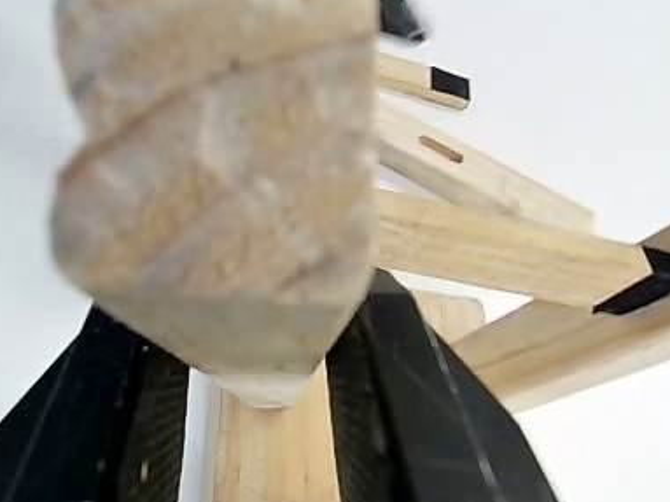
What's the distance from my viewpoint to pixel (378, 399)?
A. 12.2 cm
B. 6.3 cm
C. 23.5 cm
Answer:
B. 6.3 cm
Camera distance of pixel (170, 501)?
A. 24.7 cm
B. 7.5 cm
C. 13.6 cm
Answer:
B. 7.5 cm
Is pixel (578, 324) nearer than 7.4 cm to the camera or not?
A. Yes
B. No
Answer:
B. No
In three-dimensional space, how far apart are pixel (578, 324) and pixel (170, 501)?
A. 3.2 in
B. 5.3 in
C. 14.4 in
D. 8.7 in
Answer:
B. 5.3 in
